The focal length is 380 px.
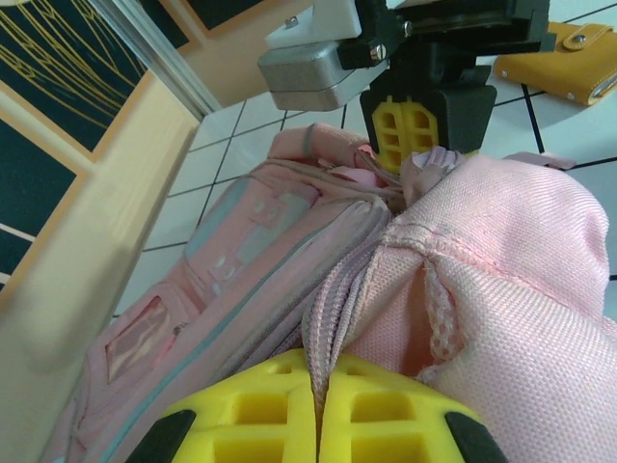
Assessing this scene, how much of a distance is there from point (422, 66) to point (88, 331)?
1.666 ft

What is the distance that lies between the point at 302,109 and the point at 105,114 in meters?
0.53

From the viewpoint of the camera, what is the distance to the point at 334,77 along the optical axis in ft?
0.46

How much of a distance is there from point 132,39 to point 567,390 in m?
0.74

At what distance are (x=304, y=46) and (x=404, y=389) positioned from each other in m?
0.12

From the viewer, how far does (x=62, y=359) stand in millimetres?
462

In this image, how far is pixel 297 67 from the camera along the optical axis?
0.14 metres

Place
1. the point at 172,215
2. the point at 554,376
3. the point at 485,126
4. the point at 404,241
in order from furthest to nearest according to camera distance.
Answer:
the point at 172,215, the point at 485,126, the point at 404,241, the point at 554,376

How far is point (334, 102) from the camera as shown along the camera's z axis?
14.5 cm

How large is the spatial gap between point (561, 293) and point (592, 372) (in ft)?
0.07

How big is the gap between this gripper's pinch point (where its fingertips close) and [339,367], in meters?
0.01

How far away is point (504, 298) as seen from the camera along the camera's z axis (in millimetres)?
75

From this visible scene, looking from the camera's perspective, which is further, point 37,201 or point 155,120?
point 155,120

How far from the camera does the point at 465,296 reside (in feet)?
0.25

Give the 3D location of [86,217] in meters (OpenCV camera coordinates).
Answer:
(-0.304, -0.022, 0.522)

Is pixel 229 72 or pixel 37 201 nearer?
pixel 37 201

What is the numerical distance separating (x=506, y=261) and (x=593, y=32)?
38.5 cm

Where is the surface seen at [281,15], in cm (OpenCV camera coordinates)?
(-4.0, -33.9, 59.0)

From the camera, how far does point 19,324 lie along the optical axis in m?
0.43

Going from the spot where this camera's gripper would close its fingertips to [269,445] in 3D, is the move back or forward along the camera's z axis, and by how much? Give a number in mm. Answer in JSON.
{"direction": "back", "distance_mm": 35}

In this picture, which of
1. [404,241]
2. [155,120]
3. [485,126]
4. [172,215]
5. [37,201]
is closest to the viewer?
[404,241]

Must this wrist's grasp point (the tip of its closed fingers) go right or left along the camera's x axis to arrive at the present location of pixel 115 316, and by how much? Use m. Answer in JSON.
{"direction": "left", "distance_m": 0.247}

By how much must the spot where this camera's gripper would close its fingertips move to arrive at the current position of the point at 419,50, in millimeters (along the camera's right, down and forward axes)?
(50, -117, 78)

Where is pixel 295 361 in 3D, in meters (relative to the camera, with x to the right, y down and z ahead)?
(-0.002, 0.028, 0.084)

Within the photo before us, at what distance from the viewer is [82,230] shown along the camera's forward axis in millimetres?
514

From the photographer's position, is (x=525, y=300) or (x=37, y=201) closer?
(x=525, y=300)

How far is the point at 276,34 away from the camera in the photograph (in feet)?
0.51
